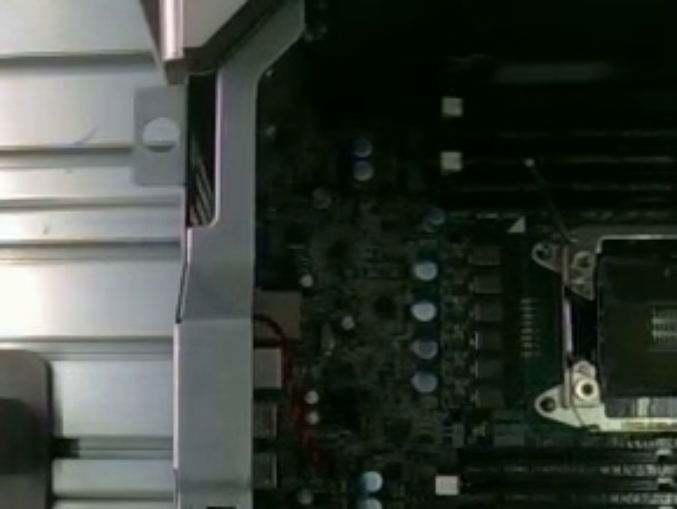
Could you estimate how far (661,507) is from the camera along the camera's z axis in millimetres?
338

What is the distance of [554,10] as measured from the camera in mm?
305

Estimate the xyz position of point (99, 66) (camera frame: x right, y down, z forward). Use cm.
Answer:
(-9.9, -7.7, 38.3)

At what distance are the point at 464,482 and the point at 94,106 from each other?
20.8 centimetres

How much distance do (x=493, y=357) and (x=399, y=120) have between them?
0.095 m

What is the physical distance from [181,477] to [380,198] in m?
0.186

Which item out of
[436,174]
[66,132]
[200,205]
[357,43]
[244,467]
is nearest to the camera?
[244,467]

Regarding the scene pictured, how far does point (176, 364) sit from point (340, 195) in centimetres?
17.1

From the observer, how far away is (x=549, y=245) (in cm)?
35.4

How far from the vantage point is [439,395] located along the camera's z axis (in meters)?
0.342

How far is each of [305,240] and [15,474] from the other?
0.475 ft

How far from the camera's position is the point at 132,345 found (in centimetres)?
36.2

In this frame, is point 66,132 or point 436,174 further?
point 66,132

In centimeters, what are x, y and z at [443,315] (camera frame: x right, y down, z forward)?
(3.8, 2.3, 34.7)

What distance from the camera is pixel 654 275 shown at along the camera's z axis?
0.353 meters

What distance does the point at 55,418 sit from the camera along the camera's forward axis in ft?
1.161

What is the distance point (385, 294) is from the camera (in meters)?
0.348

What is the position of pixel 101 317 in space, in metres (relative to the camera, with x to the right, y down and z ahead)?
(-0.094, 0.025, 0.362)

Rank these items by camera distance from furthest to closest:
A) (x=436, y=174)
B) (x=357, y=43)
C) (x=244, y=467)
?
(x=436, y=174)
(x=357, y=43)
(x=244, y=467)

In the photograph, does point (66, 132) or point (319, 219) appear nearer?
point (319, 219)

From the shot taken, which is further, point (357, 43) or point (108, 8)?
point (108, 8)

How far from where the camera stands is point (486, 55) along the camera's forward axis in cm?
34.6
